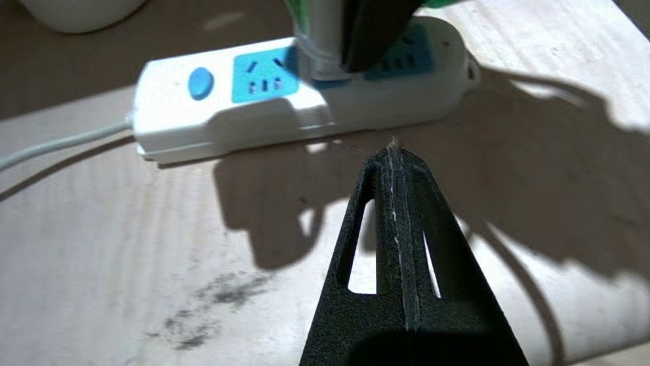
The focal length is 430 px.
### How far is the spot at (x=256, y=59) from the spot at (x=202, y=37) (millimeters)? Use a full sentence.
The spot at (x=256, y=59) and the spot at (x=202, y=37) are 92 millimeters apart.

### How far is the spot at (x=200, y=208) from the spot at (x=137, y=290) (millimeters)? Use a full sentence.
The spot at (x=200, y=208) and the spot at (x=137, y=290) are 47 millimeters apart.

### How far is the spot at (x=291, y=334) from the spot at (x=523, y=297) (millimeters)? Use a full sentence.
The spot at (x=291, y=334) and the spot at (x=523, y=297) are 96 millimeters apart.

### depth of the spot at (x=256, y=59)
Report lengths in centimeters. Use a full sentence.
The spot at (x=256, y=59) lies at roughly 21.6 centimeters from the camera.

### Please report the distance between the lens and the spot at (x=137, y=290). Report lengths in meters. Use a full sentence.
In this image, the depth of the spot at (x=137, y=290) is roughly 0.202 meters.

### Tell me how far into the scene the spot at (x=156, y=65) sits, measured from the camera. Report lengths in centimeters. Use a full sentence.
The spot at (x=156, y=65) lies at roughly 23.1 centimeters from the camera.

